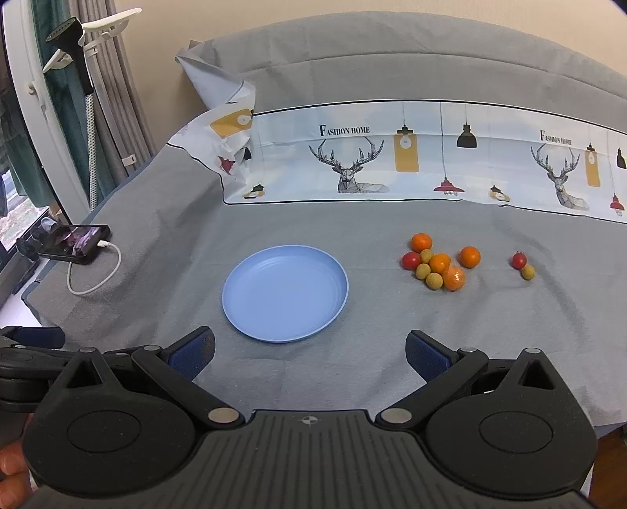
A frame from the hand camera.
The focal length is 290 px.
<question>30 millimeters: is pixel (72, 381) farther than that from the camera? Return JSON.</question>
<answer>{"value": true}</answer>
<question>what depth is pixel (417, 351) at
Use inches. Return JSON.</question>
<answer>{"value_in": 4.6}</answer>
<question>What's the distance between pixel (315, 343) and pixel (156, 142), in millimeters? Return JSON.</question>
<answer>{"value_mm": 1074}</answer>
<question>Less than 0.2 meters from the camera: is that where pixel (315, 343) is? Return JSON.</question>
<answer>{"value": false}</answer>
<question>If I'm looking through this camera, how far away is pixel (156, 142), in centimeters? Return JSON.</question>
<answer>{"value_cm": 101.2}</answer>
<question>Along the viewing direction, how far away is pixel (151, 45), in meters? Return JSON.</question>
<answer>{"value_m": 0.724}</answer>
